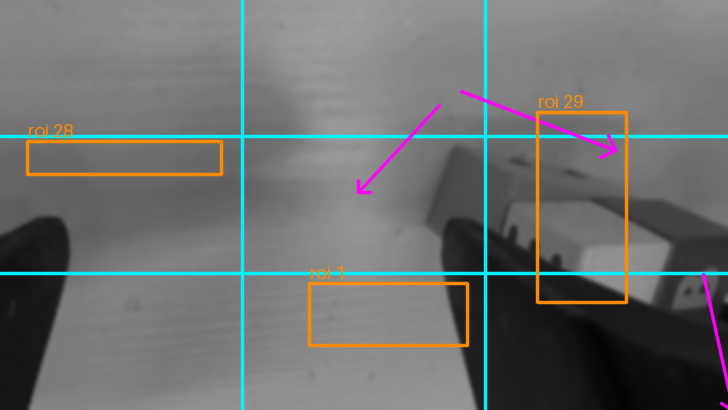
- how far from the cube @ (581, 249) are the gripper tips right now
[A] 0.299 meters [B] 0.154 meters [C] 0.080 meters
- C
